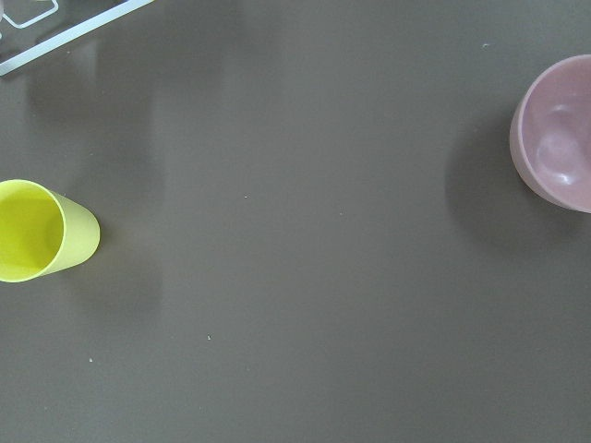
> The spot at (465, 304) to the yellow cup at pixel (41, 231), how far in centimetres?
Measured point to point, the spot at (465, 304) and the yellow cup at pixel (41, 231) are 38.8 cm apart.
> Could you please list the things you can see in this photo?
I can see a yellow cup, a pink bowl and part of a white rack-like object on a dark grey surface.
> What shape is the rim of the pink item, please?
Round
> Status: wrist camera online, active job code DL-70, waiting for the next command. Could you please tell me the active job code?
DL-70
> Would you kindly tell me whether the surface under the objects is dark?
Yes, the surface is dark grey.
